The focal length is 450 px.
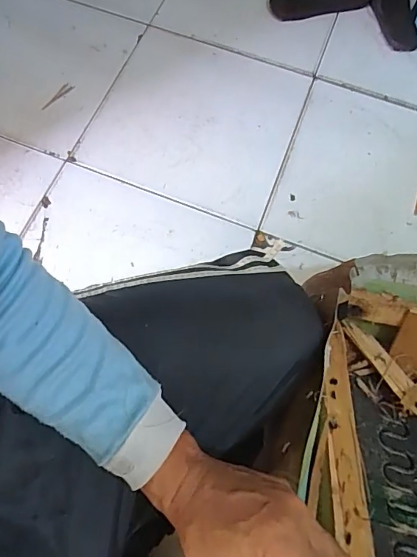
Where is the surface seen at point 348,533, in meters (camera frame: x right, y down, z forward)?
(0.112, 0.201, 0.387)

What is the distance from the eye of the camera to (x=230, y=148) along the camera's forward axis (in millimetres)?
871

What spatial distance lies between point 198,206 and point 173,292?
398mm

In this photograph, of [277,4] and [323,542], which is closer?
[323,542]

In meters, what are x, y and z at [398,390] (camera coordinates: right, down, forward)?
(0.263, 0.152, 0.649)

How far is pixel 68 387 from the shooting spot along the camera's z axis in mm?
348

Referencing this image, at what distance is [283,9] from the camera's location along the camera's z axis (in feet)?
3.280

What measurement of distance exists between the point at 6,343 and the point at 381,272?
1.763 ft

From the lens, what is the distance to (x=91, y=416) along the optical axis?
0.351 metres

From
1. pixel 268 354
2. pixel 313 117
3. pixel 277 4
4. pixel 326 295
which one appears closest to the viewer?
pixel 268 354

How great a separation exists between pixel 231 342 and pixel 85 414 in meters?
0.169

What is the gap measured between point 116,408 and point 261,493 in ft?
0.403

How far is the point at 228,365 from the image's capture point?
0.464 m

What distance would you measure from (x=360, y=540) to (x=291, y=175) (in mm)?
635

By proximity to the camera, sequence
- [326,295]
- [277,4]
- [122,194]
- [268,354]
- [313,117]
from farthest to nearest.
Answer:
[277,4] > [313,117] > [122,194] > [326,295] > [268,354]

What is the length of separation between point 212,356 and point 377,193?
1.867ft

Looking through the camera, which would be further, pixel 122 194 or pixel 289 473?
pixel 122 194

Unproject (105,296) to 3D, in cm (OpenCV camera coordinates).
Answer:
(-10.4, 1.7, 45.3)

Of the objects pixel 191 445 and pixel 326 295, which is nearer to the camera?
pixel 191 445

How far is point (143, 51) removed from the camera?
2.997 feet

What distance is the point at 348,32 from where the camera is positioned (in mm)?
1007

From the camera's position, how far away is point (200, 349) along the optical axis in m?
0.458

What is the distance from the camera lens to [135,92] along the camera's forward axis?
2.919 ft
